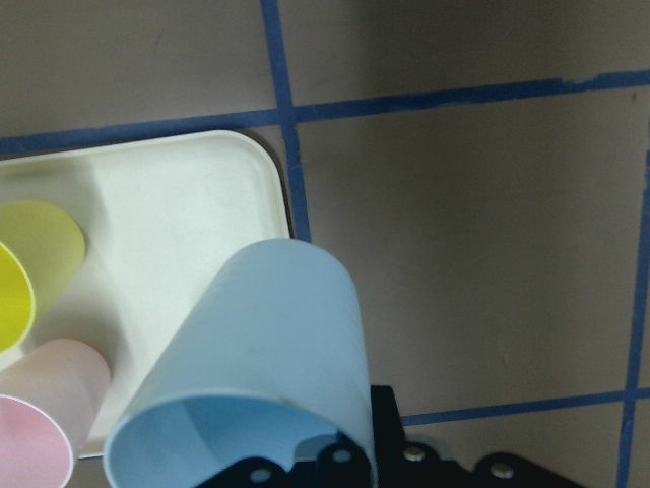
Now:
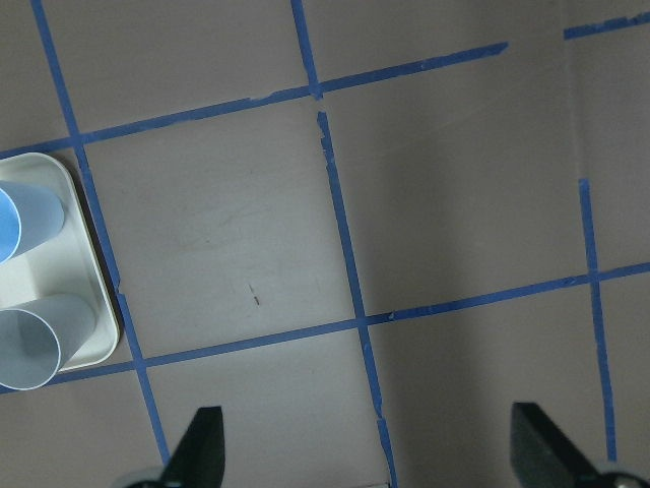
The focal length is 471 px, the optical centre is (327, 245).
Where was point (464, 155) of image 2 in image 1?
out of view
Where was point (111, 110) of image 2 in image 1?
[350, 74]
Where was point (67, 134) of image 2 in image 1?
[275, 106]
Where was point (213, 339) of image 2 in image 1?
[430, 400]
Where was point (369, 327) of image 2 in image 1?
[631, 397]
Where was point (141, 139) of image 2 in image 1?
[388, 124]
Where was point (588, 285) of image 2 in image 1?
out of view
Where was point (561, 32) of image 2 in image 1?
out of view
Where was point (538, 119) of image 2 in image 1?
out of view
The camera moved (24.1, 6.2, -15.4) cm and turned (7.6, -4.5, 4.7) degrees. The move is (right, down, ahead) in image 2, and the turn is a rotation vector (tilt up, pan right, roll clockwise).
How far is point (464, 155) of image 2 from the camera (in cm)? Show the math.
In image 1: out of view, so can't triangulate
Depth: about 46.0 cm
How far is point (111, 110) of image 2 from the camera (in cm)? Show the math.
In image 1: (350, 74)
Lens distortion: small
Corrected for the turn = (350, 74) rotated by (-7.6, 4.5, -4.7) degrees = (375, 138)
Disparity in x = 375 - 111 = 264 px
Pixels from centre = 375 - 327 = 48 px
Depth = (focal length * move right - pixels from centre * move ahead) / disparity = (471 * 24.1 - 48 * (-15.4)) / 264 = (11351.1 - (-739.2)) / 264 = 12090.3 / 264 = 45.8 cm
